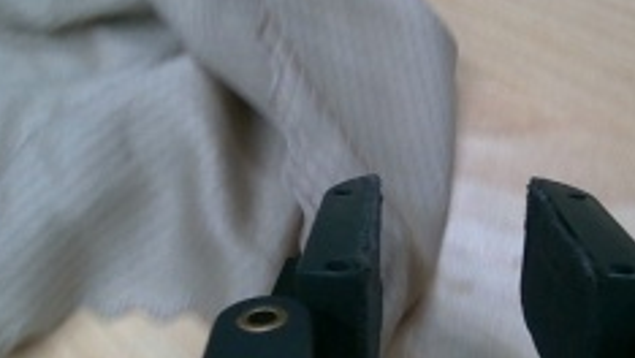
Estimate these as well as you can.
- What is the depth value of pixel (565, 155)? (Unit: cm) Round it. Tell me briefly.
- Pixel (565, 155) sits 14 cm from the camera.
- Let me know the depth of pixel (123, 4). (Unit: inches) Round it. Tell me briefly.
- Pixel (123, 4) sits 7 in from the camera.
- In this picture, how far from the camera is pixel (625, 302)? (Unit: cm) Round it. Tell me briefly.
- Looking through the camera, pixel (625, 302) is about 6 cm away.
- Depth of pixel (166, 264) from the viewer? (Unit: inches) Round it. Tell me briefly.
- The distance between the lens and pixel (166, 264) is 5 in.
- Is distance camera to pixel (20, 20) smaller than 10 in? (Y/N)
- Y
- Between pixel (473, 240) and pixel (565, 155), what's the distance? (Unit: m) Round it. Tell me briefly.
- The real-world distance between pixel (473, 240) and pixel (565, 155) is approximately 0.03 m.
